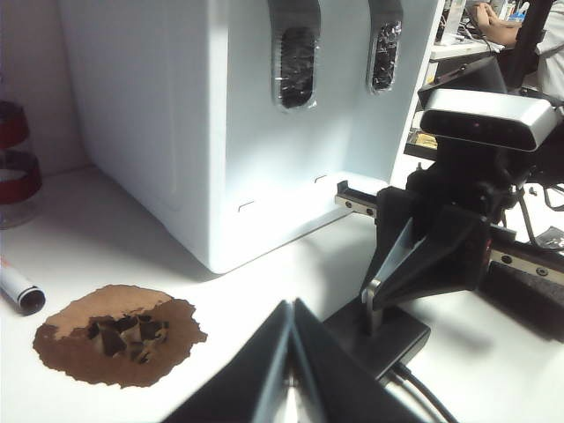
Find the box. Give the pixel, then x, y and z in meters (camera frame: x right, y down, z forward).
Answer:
[381,330], at (0.061, 0.078, 0.267)

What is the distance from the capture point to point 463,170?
0.275 meters

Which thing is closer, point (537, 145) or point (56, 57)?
point (537, 145)

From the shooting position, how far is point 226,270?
0.331m

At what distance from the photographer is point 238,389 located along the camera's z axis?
0.067m

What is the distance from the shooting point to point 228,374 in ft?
0.233

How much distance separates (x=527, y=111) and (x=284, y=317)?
0.212m

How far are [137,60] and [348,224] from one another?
0.794ft

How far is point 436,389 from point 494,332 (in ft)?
0.257

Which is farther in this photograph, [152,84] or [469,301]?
[469,301]

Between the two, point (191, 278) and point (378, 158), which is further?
point (378, 158)

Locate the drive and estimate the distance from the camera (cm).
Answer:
(374,308), 24.4 cm

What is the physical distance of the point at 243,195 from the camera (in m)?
0.365

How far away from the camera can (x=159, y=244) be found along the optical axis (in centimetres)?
36.9

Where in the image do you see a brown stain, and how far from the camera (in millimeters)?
(114, 333), 282 millimeters

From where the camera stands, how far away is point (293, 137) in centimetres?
36.7

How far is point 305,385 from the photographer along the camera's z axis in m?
0.066

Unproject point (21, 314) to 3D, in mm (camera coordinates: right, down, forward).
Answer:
(-196, 74, 293)

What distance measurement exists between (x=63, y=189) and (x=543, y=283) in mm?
472

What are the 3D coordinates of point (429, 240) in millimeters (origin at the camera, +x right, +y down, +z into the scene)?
(89, 17, 254)
